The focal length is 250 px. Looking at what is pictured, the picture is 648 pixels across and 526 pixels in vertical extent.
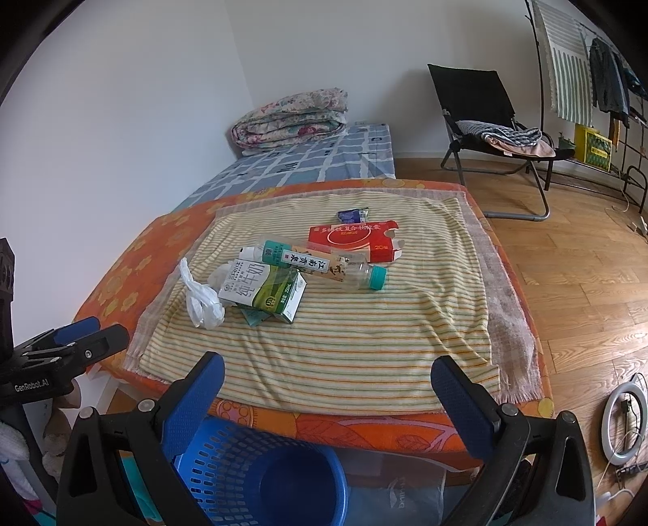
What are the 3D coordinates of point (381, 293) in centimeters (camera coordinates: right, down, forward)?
(7.7, 1.7, 34.1)

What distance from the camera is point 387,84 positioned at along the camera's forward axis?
1.33 meters

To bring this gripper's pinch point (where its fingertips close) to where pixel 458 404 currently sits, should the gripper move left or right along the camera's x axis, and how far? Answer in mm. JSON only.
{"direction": "right", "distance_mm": 49}

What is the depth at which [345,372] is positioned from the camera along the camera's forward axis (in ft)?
0.89

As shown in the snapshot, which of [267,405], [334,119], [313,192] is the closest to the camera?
[267,405]

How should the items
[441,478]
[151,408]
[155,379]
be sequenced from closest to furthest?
1. [151,408]
2. [155,379]
3. [441,478]

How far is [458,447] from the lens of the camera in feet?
0.62

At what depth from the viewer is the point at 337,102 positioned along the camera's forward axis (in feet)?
3.76

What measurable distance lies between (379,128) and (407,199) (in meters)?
1.21

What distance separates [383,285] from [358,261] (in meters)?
0.05

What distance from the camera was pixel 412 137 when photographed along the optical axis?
5.153 ft

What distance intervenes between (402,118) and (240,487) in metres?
2.10

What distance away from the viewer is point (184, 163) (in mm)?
1044

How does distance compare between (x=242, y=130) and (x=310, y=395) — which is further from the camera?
(x=242, y=130)

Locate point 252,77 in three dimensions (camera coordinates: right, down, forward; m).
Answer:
(-0.572, -1.579, 1.382)

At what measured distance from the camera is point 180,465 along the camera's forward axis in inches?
9.53

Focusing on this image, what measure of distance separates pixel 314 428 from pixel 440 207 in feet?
1.56

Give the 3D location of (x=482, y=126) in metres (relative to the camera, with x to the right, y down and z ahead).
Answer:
(0.648, -0.643, 0.735)

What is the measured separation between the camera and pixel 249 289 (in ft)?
1.05

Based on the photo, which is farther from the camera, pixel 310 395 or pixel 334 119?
pixel 334 119

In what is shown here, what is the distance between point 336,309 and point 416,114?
70.45 inches

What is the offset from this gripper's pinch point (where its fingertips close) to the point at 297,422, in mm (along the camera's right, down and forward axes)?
(-33, 117, 111)

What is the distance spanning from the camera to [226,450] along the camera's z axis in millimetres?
333

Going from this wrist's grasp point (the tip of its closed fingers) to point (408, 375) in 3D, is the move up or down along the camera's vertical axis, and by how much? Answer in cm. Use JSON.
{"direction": "down", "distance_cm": 6.8}

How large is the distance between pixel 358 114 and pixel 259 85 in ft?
2.64

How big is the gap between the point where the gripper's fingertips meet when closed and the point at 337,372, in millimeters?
159

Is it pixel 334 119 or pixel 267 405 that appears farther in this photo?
pixel 334 119
